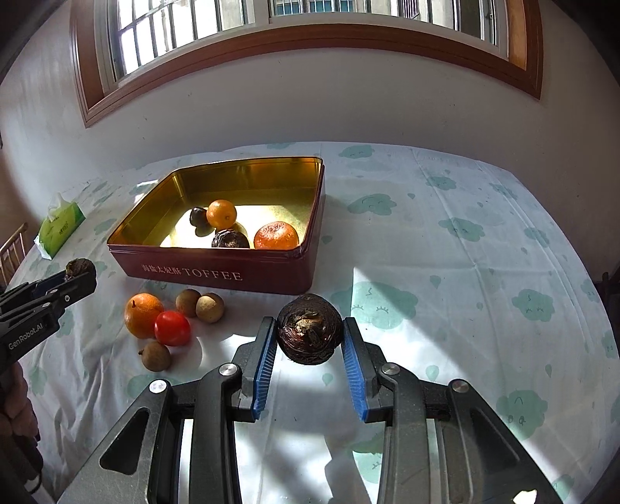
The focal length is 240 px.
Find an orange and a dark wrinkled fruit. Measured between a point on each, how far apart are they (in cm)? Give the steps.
Orange: pixel (143, 308), depth ≈ 16.2 cm
Dark wrinkled fruit: pixel (309, 336), depth ≈ 10.6 cm
Difference across the image ≈ 13.9 cm
Depth difference = 16.2 - 10.6 = 5.6 cm
Straight-line distance = √(difference across the image² + depth difference²) = √(13.9² + 5.6²) = 15.0 cm
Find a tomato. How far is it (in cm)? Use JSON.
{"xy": [173, 331], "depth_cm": 15.9}
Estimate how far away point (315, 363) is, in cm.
11.0
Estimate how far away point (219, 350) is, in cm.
16.9
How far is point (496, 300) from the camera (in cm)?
17.6
